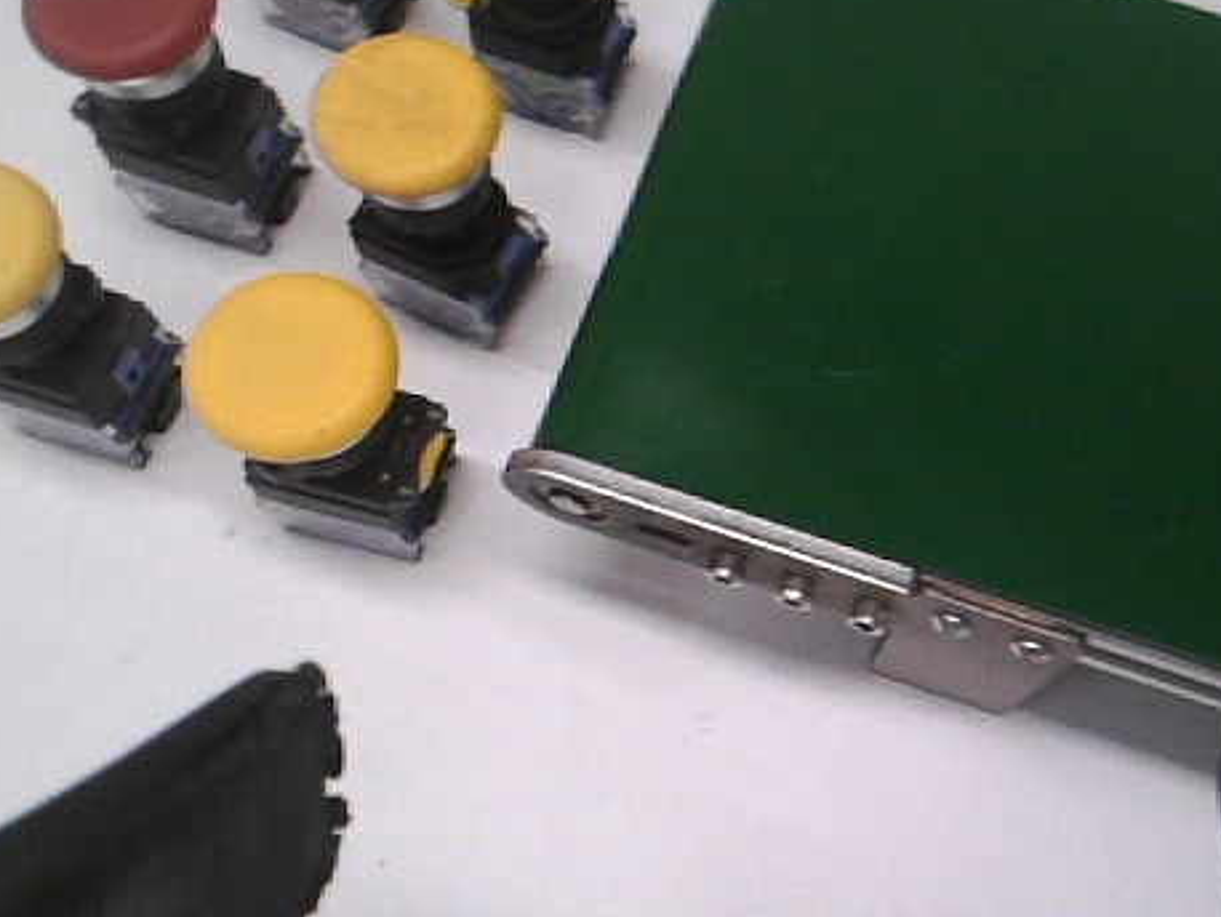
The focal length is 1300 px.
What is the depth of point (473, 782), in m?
0.291
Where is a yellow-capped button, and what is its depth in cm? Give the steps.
Position in the image: (294, 355)
Edges: (187, 369), (395, 369)
Apparent size = 395 - 187 = 208 px
Actual size ~ 3.7 cm
Depth = focal length * actual size / apparent size = 1300 * 3.7 / 208 = 23.1 cm
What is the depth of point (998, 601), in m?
0.244
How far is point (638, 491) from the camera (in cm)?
24.3
